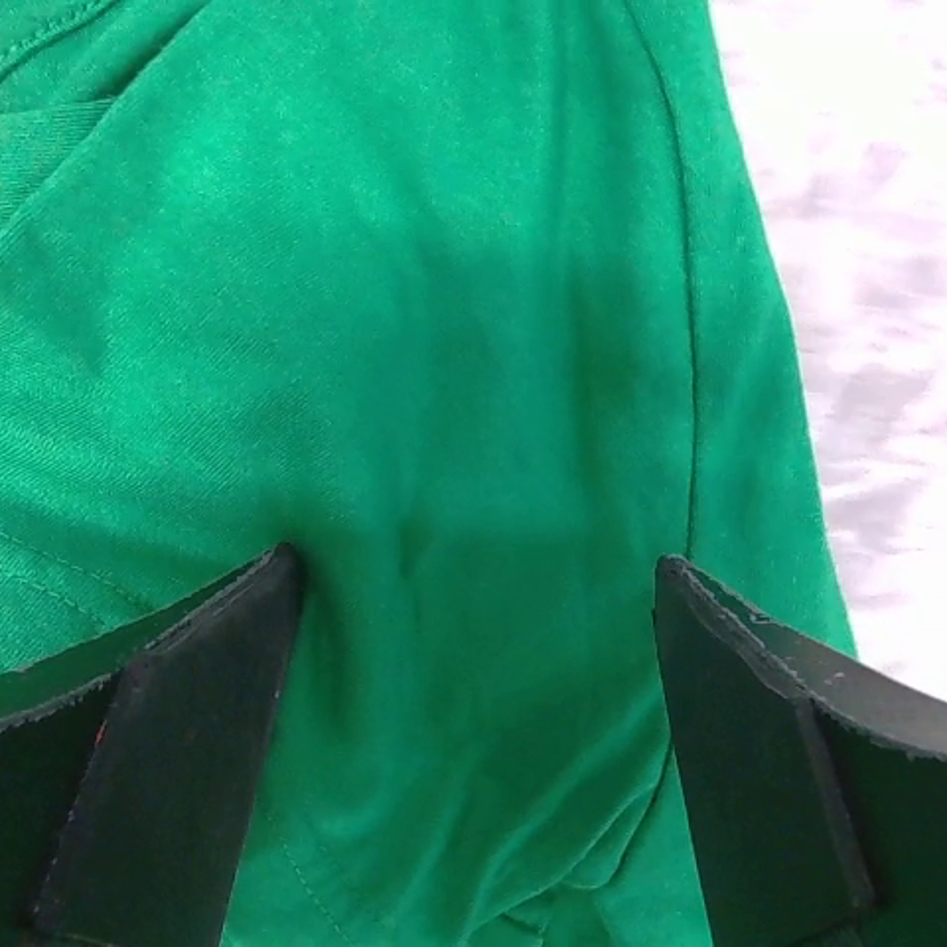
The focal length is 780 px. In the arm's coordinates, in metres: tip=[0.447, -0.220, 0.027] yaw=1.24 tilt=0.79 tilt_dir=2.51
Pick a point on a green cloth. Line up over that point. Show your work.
Green cloth: pixel (395, 287)
Where the gripper would land: (463, 559)
Gap right in the image ≈ -0.013 m
Gap up in the image ≈ 0.054 m
Image right, in the arm's axes = (cos(yaw), sin(yaw)) = (cos(1.24), sin(1.24)) = (0.325, 0.946)
Image up, in the arm's axes = (-sin(yaw), cos(yaw)) = (-0.946, 0.325)
Move = gap right × image right + gap up × image up = -0.013 × (0.325, 0.946) + 0.054 × (-0.946, 0.325) = (-0.055, 0.005) m
Goal = tip + move = (0.447, -0.220) + (-0.055, 0.005) = (0.392, -0.215) m
Distance to move = √((-0.055)² + 0.005²) = 0.055 m
Lined up already (within 0.02 m)? 0.055 ≥ 0.02, so no
